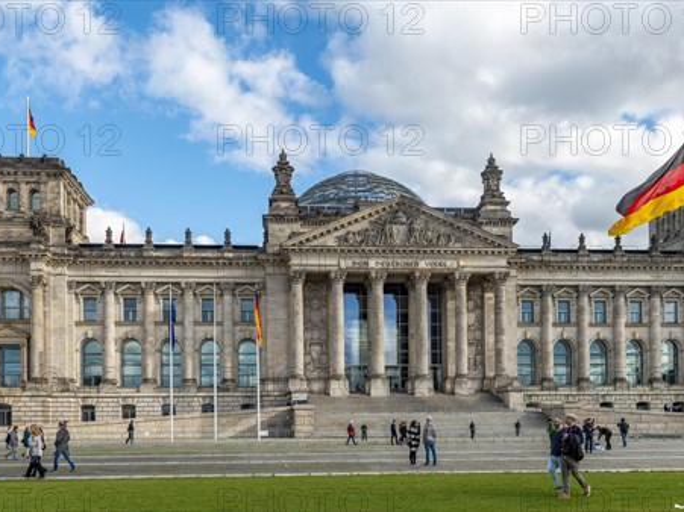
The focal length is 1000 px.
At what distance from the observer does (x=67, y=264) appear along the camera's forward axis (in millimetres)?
79346

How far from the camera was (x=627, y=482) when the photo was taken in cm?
2982

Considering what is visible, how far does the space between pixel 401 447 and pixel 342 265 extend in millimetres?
26964

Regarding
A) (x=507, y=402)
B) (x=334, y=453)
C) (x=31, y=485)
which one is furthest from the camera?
(x=507, y=402)

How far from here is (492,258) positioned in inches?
3085

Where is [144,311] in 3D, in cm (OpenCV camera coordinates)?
(-1573, 442, 8008)

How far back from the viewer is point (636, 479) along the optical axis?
101ft

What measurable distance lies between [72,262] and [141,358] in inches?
368

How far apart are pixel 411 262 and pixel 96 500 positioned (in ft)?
174

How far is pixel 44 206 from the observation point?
8040 cm

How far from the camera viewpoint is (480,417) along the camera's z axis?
6904 cm

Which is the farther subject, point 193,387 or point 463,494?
point 193,387

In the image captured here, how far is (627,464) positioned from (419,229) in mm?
41393

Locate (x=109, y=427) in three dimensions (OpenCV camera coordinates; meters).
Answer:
(-14.83, 11.01, 64.21)

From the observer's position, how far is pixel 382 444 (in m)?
55.8

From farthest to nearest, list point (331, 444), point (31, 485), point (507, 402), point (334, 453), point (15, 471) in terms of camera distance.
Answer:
1. point (507, 402)
2. point (331, 444)
3. point (334, 453)
4. point (15, 471)
5. point (31, 485)

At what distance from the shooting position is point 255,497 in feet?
85.8

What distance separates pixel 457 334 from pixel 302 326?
479 inches

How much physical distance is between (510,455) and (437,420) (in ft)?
77.6

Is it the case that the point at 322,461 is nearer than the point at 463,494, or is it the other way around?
the point at 463,494

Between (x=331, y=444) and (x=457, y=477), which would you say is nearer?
(x=457, y=477)

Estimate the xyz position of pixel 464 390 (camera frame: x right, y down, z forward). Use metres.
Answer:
(9.56, 10.44, 77.48)

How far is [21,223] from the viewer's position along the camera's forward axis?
8000cm
